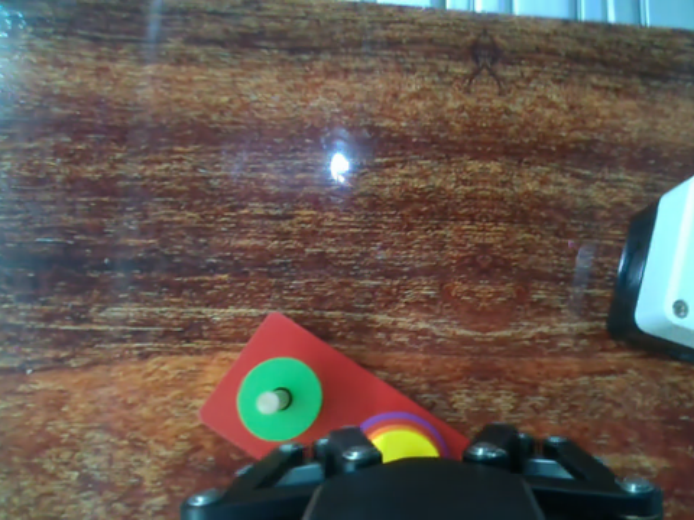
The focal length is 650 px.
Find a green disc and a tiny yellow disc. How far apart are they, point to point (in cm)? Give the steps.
Green disc: at (279, 373), depth ≈ 27.1 cm
Tiny yellow disc: at (398, 442), depth ≈ 26.9 cm
Difference in the image plane ≈ 5.7 cm
Depth difference = 27.1 - 26.9 = 0.2 cm
Total distance = sqrt(difference in the image plane^2 + depth difference^2) = sqrt(5.7^2 + 0.2^2) = 5.7 cm
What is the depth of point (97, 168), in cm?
32.3
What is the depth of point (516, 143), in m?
0.353
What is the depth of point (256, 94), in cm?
34.0
